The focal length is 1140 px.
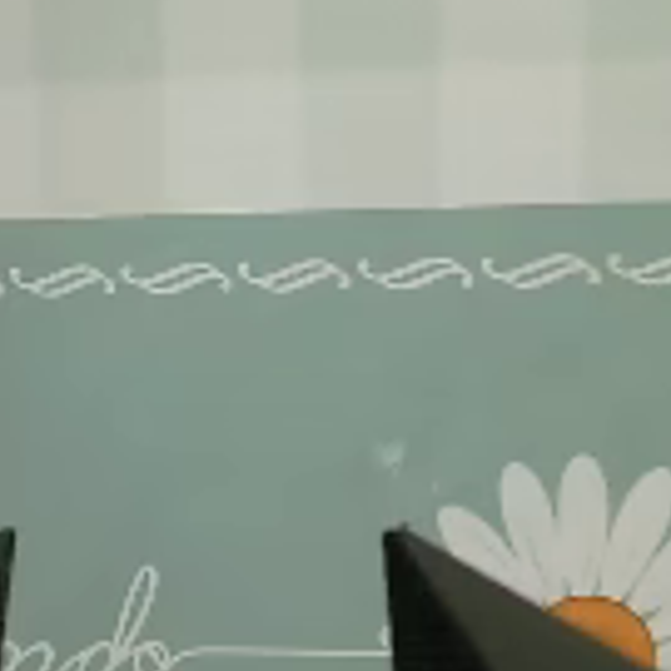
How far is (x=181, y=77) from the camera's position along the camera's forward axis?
0.338 metres

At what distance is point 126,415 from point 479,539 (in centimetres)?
11.3

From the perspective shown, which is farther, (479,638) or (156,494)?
(156,494)

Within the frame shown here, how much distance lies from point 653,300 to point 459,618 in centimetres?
20.4

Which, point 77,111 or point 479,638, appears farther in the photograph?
point 77,111

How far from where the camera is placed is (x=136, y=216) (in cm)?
34.2

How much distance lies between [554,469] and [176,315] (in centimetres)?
12.1

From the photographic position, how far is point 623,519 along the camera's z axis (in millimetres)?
350

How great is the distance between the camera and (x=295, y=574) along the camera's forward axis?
352 millimetres

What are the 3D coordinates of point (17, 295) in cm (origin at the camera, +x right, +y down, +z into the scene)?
(-9.8, -1.2, 34.4)

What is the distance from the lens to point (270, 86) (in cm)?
33.8

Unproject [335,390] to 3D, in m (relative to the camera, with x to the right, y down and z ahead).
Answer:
(0.000, 0.017, 0.347)

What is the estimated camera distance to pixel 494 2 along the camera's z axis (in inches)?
13.23

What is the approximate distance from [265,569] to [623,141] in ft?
0.540

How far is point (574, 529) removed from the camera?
1.148ft

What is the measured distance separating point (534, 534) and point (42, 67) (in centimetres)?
20.4

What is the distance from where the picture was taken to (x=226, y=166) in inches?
13.40

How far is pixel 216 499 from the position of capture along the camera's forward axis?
350 mm

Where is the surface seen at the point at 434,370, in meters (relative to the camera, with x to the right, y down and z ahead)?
(0.029, 0.010, 0.346)

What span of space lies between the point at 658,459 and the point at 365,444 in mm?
85
